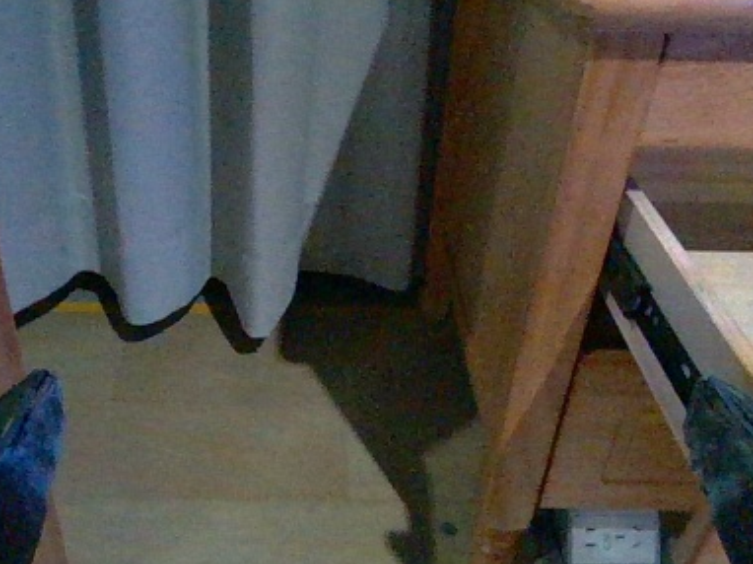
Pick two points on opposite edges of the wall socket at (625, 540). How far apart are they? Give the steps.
Physical span ≈ 8.3 cm
Edge pixels: (564, 540), (661, 540)
Apparent span = 661 − 564 = 97 px
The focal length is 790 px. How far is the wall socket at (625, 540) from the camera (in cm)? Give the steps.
Depth = focal length × physical span / apparent span = 790 × 8.3 / 97 = 67.6 cm
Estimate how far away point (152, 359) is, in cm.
88.9
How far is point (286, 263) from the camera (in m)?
0.85
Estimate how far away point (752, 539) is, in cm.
8.8
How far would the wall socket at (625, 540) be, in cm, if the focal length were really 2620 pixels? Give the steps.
Depth = focal length × physical span / apparent span = 2620 × 8.3 / 97 = 224.2 cm
